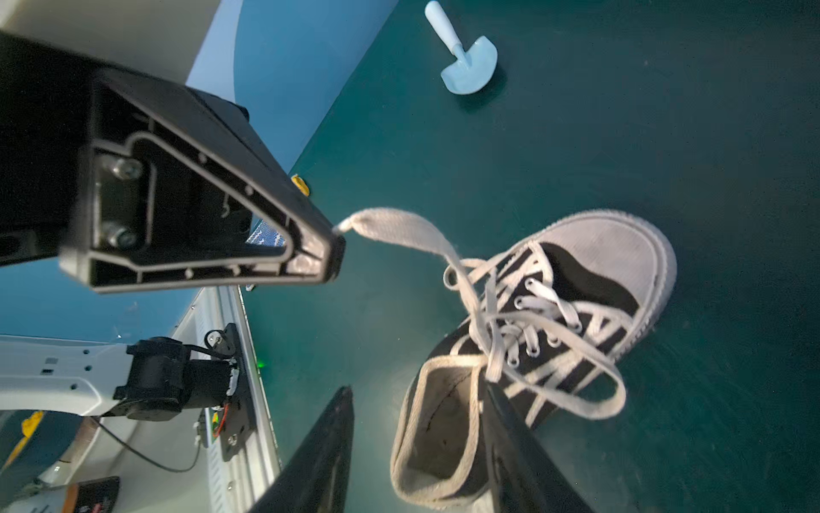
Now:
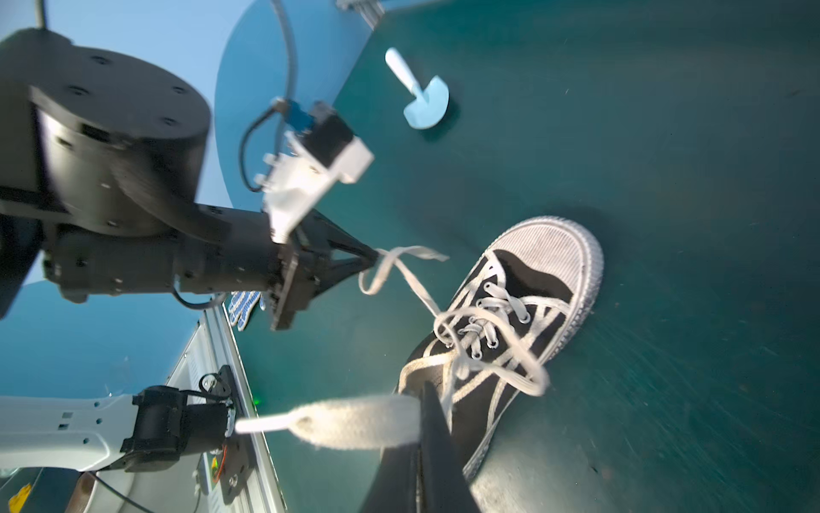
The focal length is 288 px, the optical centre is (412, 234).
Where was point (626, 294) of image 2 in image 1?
[699, 314]
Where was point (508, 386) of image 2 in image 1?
[547, 403]
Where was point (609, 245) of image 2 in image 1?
[684, 253]
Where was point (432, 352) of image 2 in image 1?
[461, 350]
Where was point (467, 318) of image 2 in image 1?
[503, 317]
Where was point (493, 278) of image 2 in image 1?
[538, 275]
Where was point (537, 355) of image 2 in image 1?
[586, 372]
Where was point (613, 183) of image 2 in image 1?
[696, 180]
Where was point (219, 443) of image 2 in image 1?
[221, 400]
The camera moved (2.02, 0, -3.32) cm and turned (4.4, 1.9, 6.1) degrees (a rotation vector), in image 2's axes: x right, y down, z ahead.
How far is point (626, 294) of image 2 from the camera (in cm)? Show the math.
In image 1: (699, 314)
Lens distortion: small
Corrected for the turn = (699, 314) rotated by (-4.4, -1.9, -6.1) degrees = (694, 305)
Disparity in x = 694 - 626 = 68 px
Pixels from centre = 694 - 412 = 282 px
Depth = (focal length · move right - pixels from centre · move ahead) / disparity = (288 · 2.02 - 282 · (-3.32)) / 68 = (581.76 - (-936.24)) / 68 = 1518 / 68 = 22.3 cm
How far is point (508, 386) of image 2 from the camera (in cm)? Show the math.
In image 1: (547, 403)
Lens distortion: small, but non-square pixels can throw off triangulation
Depth ≈ 20.7 cm
